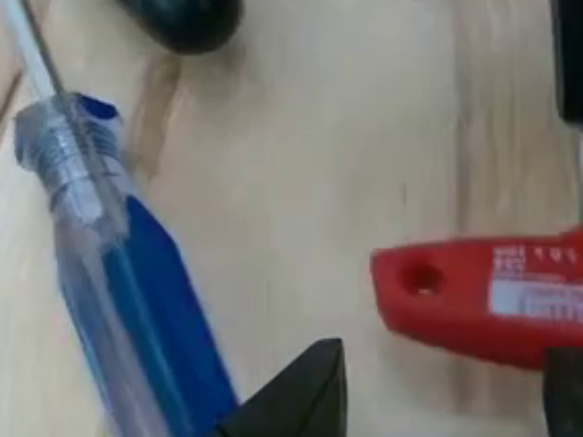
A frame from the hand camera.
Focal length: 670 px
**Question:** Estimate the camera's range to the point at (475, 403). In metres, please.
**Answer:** Its depth is about 0.129 metres.

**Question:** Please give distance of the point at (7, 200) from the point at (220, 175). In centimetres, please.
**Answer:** Approximately 5.4 centimetres.

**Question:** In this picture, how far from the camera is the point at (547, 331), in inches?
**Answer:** It's 3.9 inches away.

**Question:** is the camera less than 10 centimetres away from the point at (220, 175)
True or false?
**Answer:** false

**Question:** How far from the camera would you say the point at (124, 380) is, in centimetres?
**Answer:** That's 12.6 centimetres.

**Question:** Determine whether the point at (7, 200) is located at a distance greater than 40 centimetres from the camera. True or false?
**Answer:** false

